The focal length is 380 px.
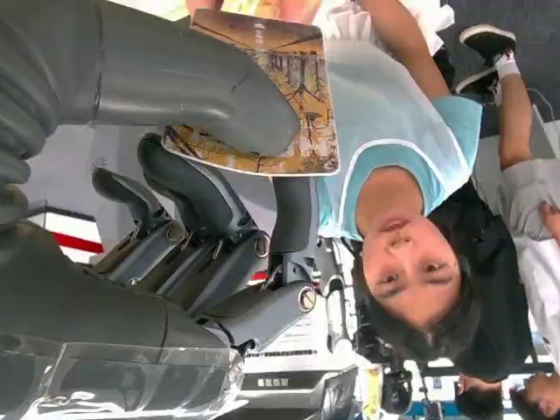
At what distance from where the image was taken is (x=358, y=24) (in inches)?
30.09

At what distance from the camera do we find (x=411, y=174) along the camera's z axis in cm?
69.9

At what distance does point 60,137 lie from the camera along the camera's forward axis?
198.9 cm

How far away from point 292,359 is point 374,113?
4642 millimetres

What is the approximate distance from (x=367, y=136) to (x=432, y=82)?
0.189 meters

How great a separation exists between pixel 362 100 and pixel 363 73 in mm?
68

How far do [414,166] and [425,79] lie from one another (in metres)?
0.195

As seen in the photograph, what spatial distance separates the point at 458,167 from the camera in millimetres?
719

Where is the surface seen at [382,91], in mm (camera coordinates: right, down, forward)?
(201, -231, 736)

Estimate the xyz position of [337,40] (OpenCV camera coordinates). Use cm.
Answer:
(12.0, -35.4, 78.9)

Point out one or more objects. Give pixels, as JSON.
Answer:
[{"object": "card", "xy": [310, 98]}]

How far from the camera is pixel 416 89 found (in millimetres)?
736

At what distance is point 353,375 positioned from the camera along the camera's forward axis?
12.382 feet

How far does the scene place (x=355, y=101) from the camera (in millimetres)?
736

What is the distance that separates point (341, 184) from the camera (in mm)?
716
